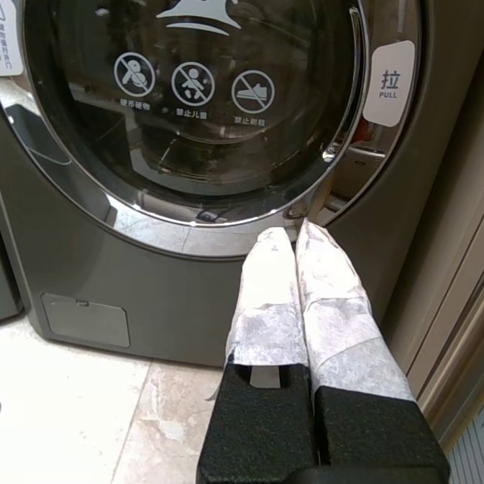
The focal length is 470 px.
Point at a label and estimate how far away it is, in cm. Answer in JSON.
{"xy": [395, 56], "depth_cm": 54.8}
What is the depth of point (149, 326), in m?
0.852
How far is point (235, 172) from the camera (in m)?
0.657
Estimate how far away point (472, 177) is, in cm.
65.2
